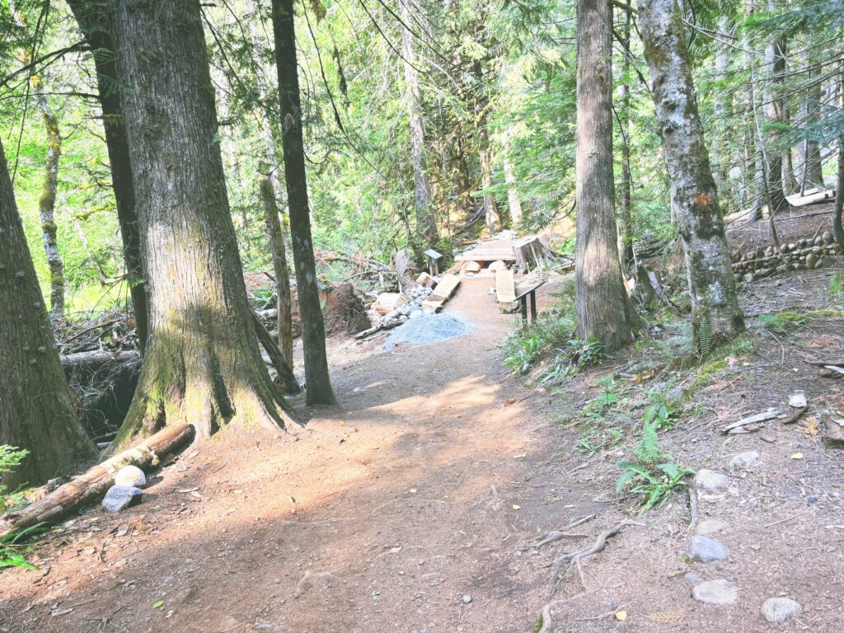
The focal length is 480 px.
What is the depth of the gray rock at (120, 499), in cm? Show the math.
Edges: (102, 499), (141, 499)
Actual size: about 34.8 cm
Size in pixels = 141 - 102 = 39 px
Depth = focal length * actual size / size in pixels = 480 * 34.8 / 39 = 428.3 cm
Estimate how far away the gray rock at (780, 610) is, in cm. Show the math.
Edges: (760, 611), (801, 608)
Actual size: about 17.9 cm
Size in pixels = sqrt((801 - 760)^2 + (611 - 608)^2) = 41 px
Depth = focal length * actual size / size in pixels = 480 * 17.9 / 41 = 209.6 cm
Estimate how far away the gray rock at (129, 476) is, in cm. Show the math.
Edges: (113, 477), (146, 477)
Actual size: about 31.3 cm
Size in pixels = 146 - 113 = 33 px
Depth = focal length * actual size / size in pixels = 480 * 31.3 / 33 = 455.3 cm
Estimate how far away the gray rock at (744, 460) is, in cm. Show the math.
Edges: (729, 466), (759, 454)
Actual size: about 22.2 cm
Size in pixels = sqrt((759 - 729)^2 + (466 - 454)^2) = 32 px
Depth = focal length * actual size / size in pixels = 480 * 22.2 / 32 = 333.0 cm
